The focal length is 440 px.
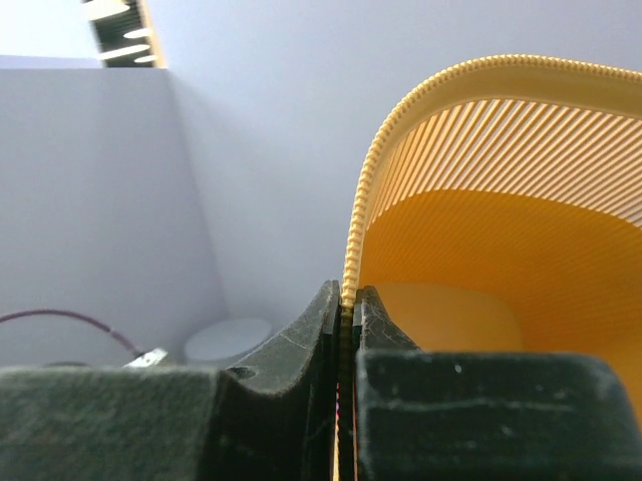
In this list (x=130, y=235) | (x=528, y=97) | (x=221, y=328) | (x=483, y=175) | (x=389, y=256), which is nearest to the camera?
(x=528, y=97)

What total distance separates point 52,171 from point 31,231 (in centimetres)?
11.8

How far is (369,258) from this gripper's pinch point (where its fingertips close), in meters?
0.09

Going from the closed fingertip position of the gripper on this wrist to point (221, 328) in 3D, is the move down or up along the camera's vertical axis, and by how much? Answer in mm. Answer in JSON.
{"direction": "down", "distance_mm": 199}

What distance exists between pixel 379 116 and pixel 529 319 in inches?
24.39

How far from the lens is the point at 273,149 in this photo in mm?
978

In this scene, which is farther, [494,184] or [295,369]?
[494,184]

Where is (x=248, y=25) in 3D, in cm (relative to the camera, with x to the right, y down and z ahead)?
(-14.7, -44.2, 90.9)

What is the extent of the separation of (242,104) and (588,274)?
0.88 metres

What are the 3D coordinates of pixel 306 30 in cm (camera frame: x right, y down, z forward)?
(-2.6, -40.6, 84.3)

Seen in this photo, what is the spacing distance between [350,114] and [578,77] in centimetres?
70.4

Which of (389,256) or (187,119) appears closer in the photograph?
(389,256)

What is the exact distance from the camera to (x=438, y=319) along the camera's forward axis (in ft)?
0.86

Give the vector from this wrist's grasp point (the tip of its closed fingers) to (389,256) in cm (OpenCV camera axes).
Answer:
(2.9, -0.9, 9.9)

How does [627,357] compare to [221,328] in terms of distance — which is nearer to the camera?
[627,357]

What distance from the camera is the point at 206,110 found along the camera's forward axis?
1.04 meters

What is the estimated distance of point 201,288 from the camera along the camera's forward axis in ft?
3.83

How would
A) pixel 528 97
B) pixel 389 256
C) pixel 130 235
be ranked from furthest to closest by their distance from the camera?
pixel 130 235 → pixel 389 256 → pixel 528 97

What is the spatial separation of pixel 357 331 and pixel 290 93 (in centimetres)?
87.7

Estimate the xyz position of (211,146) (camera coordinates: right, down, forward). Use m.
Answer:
(-0.259, -0.224, 1.073)

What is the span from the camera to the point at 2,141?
2.630 feet

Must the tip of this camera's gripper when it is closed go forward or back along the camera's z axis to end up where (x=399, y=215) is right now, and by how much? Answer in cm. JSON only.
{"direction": "forward", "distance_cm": 7.9}

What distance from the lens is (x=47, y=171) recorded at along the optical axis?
859 millimetres

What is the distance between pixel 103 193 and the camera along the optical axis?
3.108 feet

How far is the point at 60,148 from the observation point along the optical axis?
0.88 m

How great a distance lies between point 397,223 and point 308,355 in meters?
0.16

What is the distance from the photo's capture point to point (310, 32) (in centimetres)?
83.9
